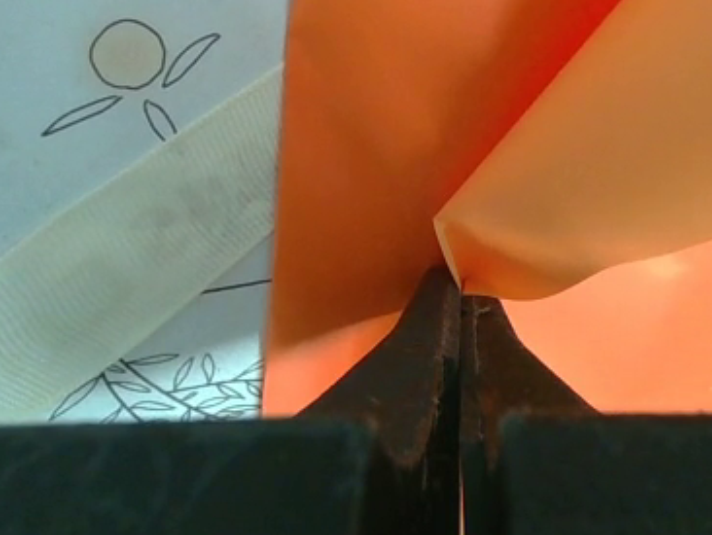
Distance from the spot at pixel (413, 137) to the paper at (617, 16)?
approx. 4 cm
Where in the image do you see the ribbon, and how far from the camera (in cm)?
(55, 288), 11 cm
